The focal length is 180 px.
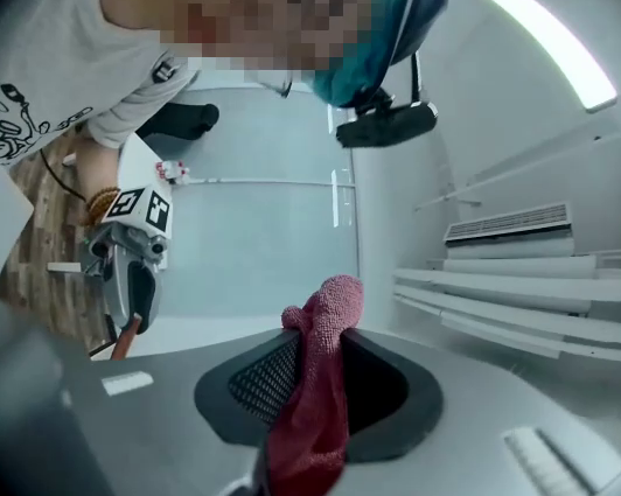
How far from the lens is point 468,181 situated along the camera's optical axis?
1.256 meters

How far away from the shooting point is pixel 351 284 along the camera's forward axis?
108mm

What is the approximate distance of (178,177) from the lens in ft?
3.929

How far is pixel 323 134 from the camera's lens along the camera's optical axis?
60.72 inches

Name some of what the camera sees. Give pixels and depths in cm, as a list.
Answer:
- dark pink cloth (325, 382): 8.4 cm

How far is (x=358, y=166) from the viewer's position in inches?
61.37

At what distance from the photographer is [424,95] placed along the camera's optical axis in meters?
1.522

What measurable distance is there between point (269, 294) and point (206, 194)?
3.212 ft

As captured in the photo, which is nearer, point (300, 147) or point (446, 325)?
point (446, 325)

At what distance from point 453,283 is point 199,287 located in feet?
6.158

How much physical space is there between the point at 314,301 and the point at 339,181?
1.599 m

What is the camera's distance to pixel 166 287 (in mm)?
1219

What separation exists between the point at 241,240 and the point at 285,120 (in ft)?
3.989

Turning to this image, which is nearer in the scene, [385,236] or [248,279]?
[248,279]

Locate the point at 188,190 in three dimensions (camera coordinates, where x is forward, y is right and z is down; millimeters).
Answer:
(1300, -1034, -474)

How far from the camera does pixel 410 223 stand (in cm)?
161.0

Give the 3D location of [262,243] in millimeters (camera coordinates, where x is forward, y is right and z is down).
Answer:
(1402, -391, -37)
